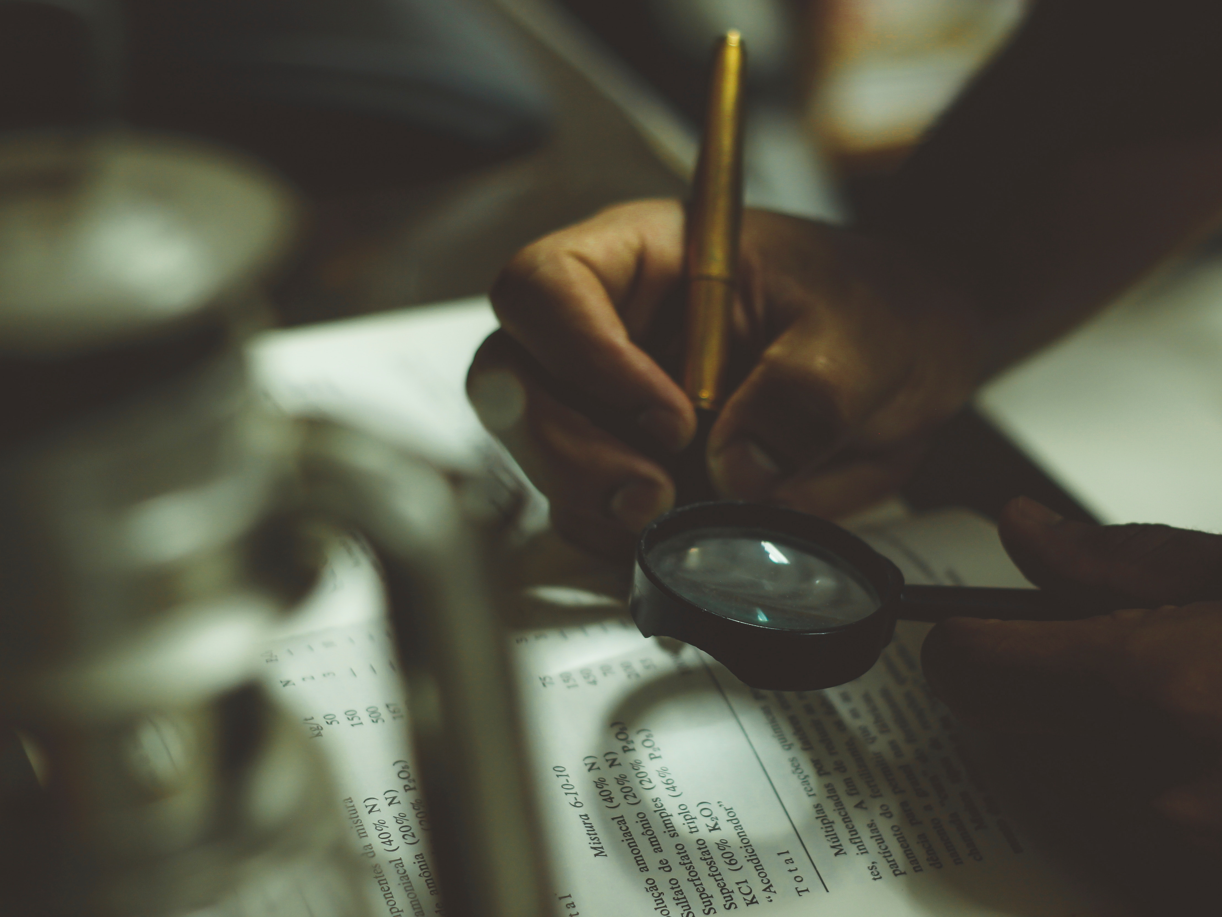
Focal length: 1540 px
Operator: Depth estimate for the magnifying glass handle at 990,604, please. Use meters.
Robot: 0.319 m.
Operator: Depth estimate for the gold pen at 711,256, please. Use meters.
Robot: 0.380 m.
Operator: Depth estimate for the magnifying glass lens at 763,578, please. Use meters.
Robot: 0.339 m.
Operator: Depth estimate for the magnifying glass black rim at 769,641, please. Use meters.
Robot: 0.310 m.
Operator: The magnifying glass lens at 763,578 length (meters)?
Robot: 0.051 m.
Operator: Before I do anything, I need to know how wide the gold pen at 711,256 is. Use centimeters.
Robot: 1.3 cm.
